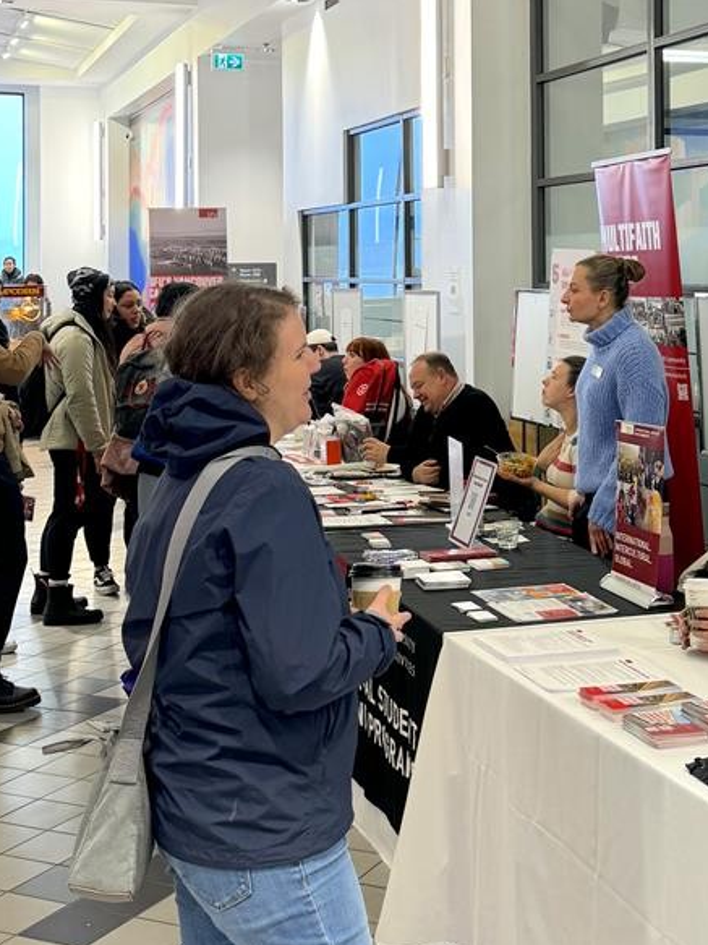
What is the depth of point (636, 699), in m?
2.717
